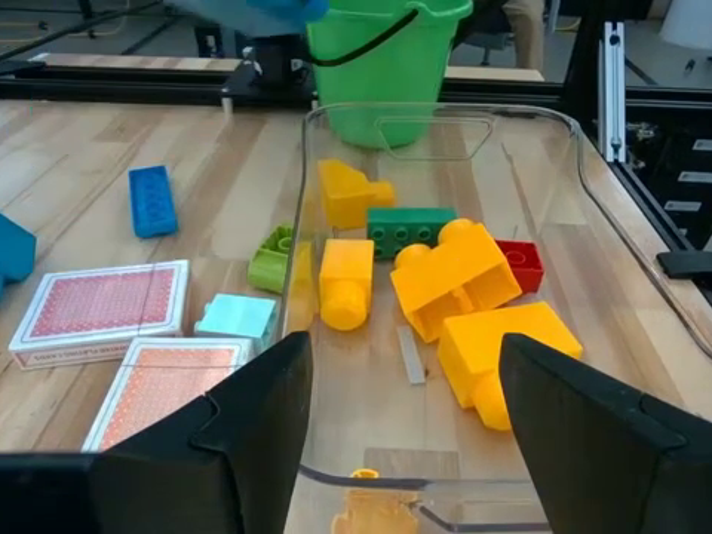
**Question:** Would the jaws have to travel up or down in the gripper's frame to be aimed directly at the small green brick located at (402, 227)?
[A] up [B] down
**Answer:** [B] down

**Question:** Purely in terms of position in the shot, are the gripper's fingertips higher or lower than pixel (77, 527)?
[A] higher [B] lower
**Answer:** [A] higher

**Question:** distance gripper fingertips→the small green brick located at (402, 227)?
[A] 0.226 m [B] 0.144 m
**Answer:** [A] 0.226 m

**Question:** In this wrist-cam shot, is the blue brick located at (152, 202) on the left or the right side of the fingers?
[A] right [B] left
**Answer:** [B] left

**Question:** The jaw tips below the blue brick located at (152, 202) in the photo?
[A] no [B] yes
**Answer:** [B] yes

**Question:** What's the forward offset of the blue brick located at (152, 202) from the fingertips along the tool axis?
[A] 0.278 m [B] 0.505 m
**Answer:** [A] 0.278 m

